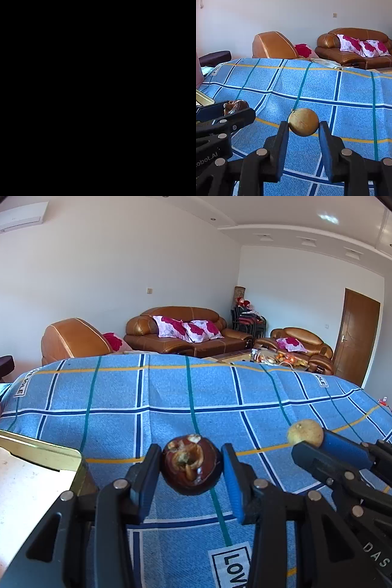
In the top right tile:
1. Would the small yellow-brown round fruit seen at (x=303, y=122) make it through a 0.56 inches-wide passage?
No.
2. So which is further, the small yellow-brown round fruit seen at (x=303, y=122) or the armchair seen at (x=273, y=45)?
armchair
